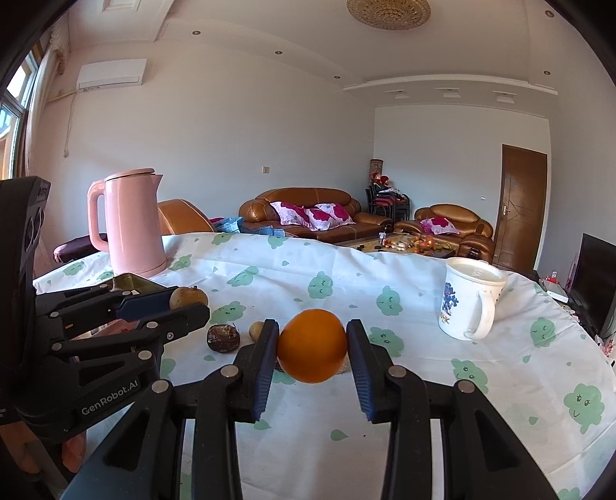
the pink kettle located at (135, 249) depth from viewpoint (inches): 15.3
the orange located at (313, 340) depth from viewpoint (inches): 4.2
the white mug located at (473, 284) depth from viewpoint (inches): 9.4
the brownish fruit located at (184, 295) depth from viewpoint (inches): 5.8
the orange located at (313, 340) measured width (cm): 3.3
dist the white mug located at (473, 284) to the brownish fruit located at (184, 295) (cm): 30.1
